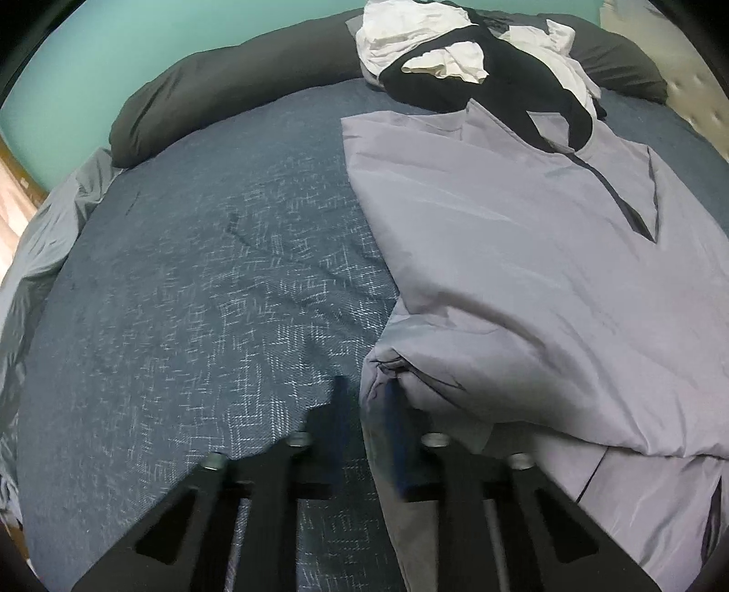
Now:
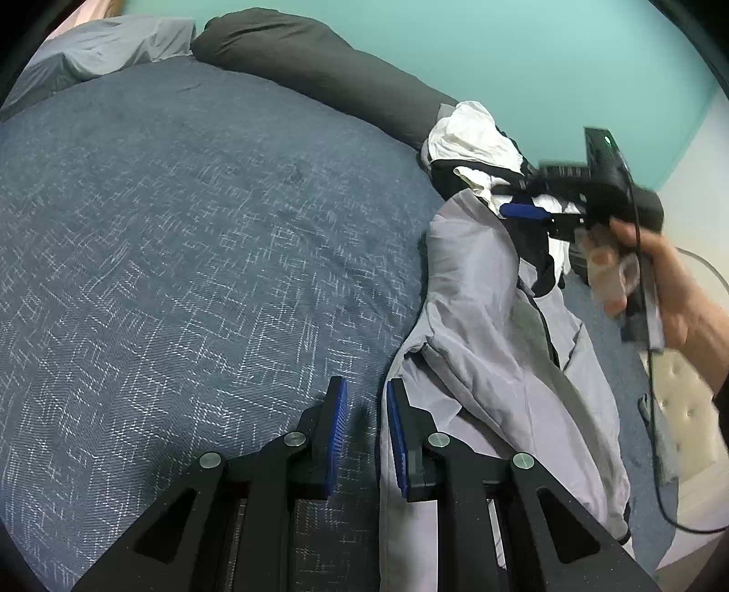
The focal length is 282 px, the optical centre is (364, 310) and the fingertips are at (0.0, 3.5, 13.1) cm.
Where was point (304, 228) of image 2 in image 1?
[245, 286]
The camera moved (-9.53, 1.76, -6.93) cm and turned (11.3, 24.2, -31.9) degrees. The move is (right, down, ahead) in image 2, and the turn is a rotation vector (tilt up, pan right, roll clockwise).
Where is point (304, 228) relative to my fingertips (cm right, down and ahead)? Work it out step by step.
Match in image 1: (245, 286)
Lens distortion: small
Corrected for the turn = (245, 286) rotated by (-11.3, -24.2, 31.9) degrees = (103, 225)
Disparity in x = 103 - 304 = -201 px
Pixels from centre = 103 - 364 = -261 px
Depth = (focal length * move right - pixels from centre * move ahead) / disparity = (282 * (-9.53) - (-261) * (-6.93)) / (-201) = (-2687.46 - 1808.73) / (-201) = -4496.19 / (-201) = 22.4 cm
Right of the camera: about -5.0 cm
Down from the camera: about -6.9 cm
From the fingertips = (right, down, depth) - fingertips = (-5.0, -6.9, 22.4) - (0.0, 3.5, 13.1) = (-5.0, -10.4, 9.3) cm
Between the fingers? no
